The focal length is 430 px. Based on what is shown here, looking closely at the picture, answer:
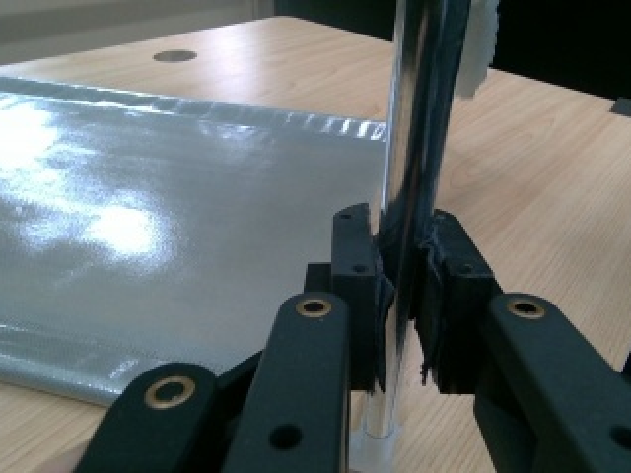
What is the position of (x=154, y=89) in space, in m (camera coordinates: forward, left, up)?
(0.426, 0.154, 0.142)

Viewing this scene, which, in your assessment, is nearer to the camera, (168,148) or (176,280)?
(176,280)

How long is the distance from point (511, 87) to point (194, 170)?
1.130 feet

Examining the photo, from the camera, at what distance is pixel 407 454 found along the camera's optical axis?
0.148m

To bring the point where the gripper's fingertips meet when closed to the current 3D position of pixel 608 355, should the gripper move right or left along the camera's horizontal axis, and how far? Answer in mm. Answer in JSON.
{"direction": "right", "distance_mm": 109}

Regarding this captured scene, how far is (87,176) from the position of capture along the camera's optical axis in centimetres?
29.7

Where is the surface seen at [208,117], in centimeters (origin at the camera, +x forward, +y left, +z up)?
(37.4, 9.1, 10.2)

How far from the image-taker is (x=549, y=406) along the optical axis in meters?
0.051

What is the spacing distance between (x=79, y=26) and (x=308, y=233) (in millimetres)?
1600

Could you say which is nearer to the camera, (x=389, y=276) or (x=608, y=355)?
(x=389, y=276)

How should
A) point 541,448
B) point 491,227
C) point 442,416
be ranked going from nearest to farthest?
1. point 541,448
2. point 442,416
3. point 491,227

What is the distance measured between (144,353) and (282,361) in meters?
0.143

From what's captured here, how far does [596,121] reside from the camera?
1.229 feet

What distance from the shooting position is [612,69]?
822 mm

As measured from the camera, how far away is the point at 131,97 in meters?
0.399

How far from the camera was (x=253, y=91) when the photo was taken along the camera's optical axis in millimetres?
424

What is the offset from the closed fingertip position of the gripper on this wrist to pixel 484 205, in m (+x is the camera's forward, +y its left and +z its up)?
(0.156, -0.090, 0.022)

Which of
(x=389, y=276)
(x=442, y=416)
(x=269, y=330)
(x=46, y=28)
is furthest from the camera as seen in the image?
(x=46, y=28)

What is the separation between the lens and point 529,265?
0.223 m

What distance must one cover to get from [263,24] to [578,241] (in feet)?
1.892

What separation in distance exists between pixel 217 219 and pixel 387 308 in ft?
0.599

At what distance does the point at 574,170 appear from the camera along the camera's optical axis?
11.90 inches

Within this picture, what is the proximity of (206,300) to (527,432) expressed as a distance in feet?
0.553

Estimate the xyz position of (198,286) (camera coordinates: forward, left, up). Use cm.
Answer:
(21.5, 5.7, -2.5)

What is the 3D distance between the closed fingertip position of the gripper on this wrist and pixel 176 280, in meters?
0.140

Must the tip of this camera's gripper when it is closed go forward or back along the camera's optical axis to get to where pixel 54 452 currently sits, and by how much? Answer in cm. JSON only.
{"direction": "forward", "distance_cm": 4.4}

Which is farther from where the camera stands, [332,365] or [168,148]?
[168,148]
